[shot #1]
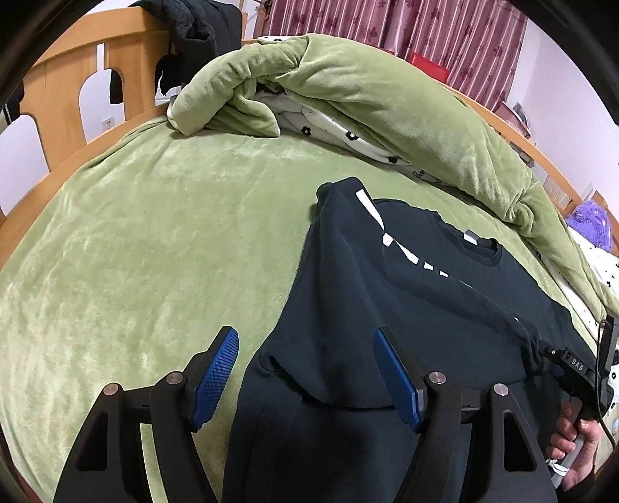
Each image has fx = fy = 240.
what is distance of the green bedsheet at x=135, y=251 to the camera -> Approximately 0.233m
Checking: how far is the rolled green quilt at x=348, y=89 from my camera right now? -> Approximately 0.352m
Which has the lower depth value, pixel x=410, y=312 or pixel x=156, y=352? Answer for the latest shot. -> Pixel x=156, y=352
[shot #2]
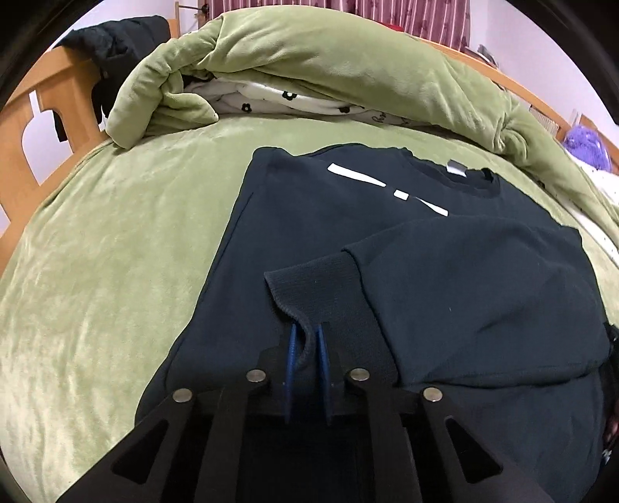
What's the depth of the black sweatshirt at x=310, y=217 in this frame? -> Approximately 0.180m
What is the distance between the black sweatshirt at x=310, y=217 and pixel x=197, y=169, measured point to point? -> Approximately 0.193m
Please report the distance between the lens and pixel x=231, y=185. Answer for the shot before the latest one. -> Approximately 0.336m
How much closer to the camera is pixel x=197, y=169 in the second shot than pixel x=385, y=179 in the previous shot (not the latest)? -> 0.156m
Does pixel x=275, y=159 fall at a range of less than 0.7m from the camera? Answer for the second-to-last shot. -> Yes
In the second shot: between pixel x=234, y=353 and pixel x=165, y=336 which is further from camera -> Pixel x=165, y=336
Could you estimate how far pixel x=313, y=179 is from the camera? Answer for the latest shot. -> Approximately 0.202m
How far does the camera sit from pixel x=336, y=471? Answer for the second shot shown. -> Approximately 0.080m
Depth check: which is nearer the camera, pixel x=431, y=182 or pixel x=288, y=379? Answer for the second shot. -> Pixel x=288, y=379
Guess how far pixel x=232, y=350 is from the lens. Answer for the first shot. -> Approximately 0.111m
